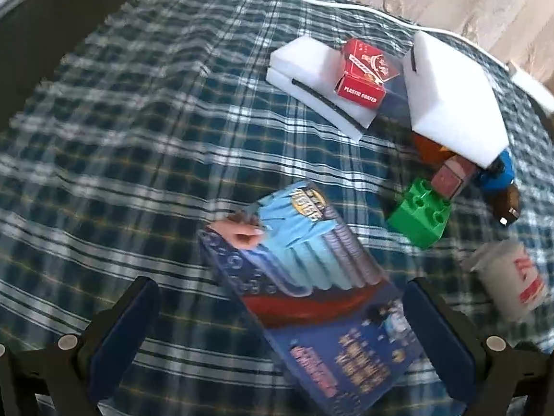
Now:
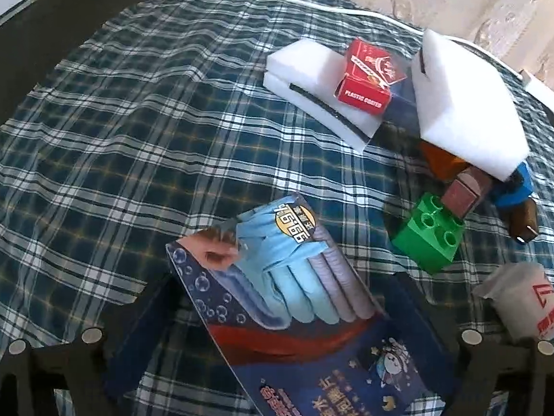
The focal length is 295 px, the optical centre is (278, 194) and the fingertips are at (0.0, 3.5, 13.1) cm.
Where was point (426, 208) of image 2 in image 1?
[417, 191]
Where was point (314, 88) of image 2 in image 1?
[315, 83]
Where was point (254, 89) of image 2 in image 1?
[257, 83]
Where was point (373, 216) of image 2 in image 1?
[370, 199]
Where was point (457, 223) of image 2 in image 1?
[445, 204]
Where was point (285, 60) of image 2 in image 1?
[287, 57]
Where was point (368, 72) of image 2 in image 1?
[365, 70]
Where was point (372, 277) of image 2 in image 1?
[371, 251]
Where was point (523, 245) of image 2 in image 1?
[506, 226]
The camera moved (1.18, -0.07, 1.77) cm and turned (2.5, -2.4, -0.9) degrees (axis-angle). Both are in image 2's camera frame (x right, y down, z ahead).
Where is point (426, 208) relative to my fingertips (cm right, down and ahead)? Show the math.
In image 1: (417, 191)
Lens distortion: too large to triangulate
Depth by eye ≈ 14.3 cm
Right of the camera ≈ 7.9 cm
Down from the camera ≈ 0.8 cm
From the fingertips = (right, down, depth) − fingertips = (7.9, 0.8, 14.3) − (0.0, 3.5, 13.1) = (7.9, -2.7, 1.2) cm
Between the fingers? no
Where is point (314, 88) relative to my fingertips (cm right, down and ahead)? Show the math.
In image 1: (315, 83)
Lens distortion: small
Without the rotation = (315, 83) rotated by (-2.5, 2.4, 0.9) degrees = (329, 98)
Parallax in x = 329 − 314 = 15 px
Pixels from centre = 329 − 278 = 51 px
Depth = (focal length × move right − pixels from centre × move ahead) / parallax = (295 × 1.18 − 51 × 1.77) / 15 = (348.1 − 90.27) / 15 = 257.83 / 15 = 17.2 cm
Right of the camera ≈ 2.2 cm
Down from the camera ≈ -6.5 cm
From the fingertips = (right, down, depth) − fingertips = (2.2, -6.5, 17.2) − (0.0, 3.5, 13.1) = (2.2, -10.0, 4.1) cm
Between the fingers? no
